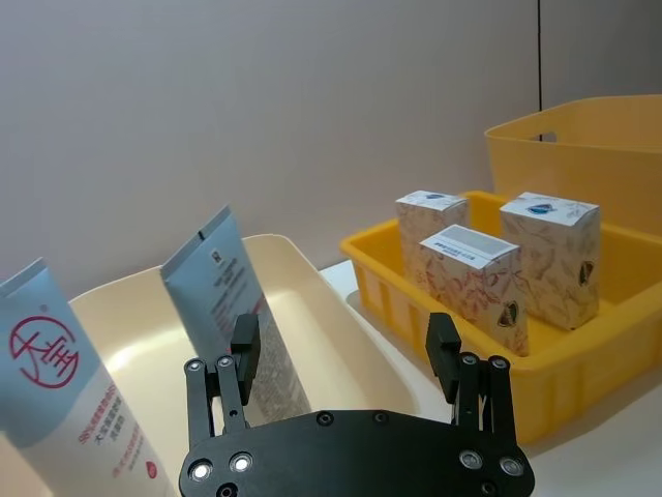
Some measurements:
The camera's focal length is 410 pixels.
Operator: Find the distance between the red circular logo located at (44, 353) and point (289, 322). Tell me briefly.
Robot: 0.248 m
Operator: distance camera the red circular logo located at (44, 353)
Tell me briefly.
Robot: 0.200 m, roughly.
Operator: Tell me the distance between the camera and point (442, 200). Tell me briefly.
Robot: 0.364 m.
Operator: distance camera point (289, 322)
Tell me briefly.
Robot: Close to 0.426 m.
Operator: camera to point (74, 400) distance pls
Answer in a sentence.
Robot: It's about 0.204 m away.
Operator: How far is point (20, 346) from where the picture was taken? Answer in a sentence.
Robot: The depth is 0.189 m.
Operator: camera to point (366, 178) distance pls
Tell me briefly.
Robot: Roughly 0.517 m.
